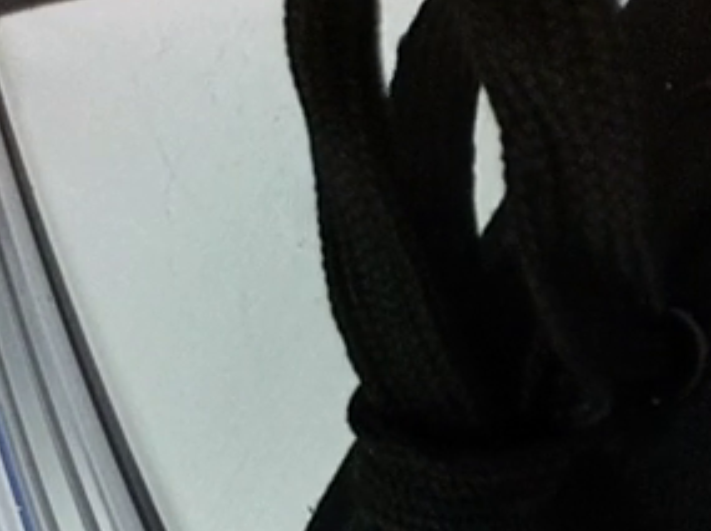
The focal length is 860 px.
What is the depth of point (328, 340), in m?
0.20
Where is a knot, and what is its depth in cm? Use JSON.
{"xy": [425, 489], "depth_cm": 7.2}
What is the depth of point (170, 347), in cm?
24.8
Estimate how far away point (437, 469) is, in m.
0.07
